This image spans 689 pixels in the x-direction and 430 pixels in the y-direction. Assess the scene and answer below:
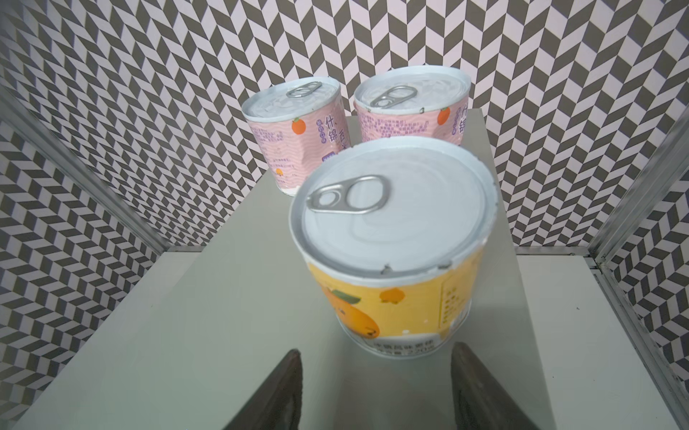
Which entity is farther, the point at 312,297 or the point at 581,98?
the point at 581,98

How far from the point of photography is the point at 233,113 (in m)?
0.447

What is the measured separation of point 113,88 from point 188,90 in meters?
0.149

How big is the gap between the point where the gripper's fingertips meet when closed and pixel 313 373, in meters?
0.028

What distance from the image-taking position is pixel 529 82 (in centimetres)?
35.0

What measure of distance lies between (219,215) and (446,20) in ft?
2.125

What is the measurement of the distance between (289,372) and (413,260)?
0.186 feet

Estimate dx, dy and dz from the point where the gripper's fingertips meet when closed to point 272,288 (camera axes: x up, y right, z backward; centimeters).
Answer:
(1.6, -5.5, -4.5)

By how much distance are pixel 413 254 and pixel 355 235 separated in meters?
0.020

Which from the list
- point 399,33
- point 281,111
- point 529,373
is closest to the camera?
point 529,373

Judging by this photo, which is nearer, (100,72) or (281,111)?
(281,111)

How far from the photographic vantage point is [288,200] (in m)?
0.199

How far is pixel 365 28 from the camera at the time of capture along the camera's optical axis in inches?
13.23

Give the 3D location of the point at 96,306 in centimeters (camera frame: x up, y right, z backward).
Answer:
(-19.4, -71.0, -62.2)

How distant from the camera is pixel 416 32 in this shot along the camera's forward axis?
33.0 cm

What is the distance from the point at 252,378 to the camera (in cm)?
10.8

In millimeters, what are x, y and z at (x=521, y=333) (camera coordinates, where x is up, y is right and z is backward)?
(-43, 66, -104)

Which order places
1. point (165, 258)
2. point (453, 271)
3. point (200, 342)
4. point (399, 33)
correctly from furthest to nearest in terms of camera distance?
point (165, 258) → point (399, 33) → point (200, 342) → point (453, 271)

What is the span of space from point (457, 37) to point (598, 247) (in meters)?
0.509

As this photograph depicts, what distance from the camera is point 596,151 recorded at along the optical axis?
1.317ft

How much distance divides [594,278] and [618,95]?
0.318 meters

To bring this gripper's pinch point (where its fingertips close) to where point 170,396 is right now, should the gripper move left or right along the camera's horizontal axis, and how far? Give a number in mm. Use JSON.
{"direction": "left", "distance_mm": 90}

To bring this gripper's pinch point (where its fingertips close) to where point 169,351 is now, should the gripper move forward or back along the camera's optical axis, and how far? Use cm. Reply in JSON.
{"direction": "forward", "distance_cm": 3.0}

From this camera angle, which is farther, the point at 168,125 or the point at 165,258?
the point at 165,258

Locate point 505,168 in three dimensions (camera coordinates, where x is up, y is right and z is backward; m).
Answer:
(0.102, 0.251, -0.445)

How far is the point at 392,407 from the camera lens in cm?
9.3

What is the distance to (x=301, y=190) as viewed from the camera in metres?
0.097
